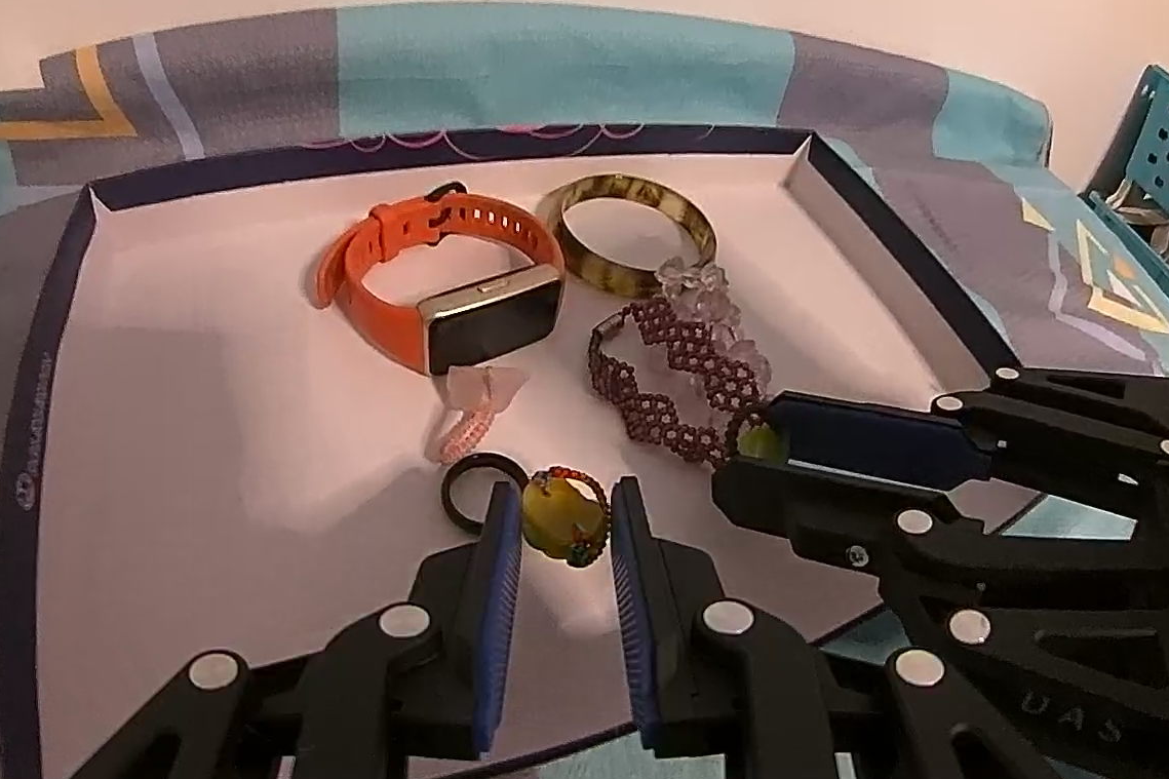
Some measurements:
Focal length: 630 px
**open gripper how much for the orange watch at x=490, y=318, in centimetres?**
6.7 centimetres

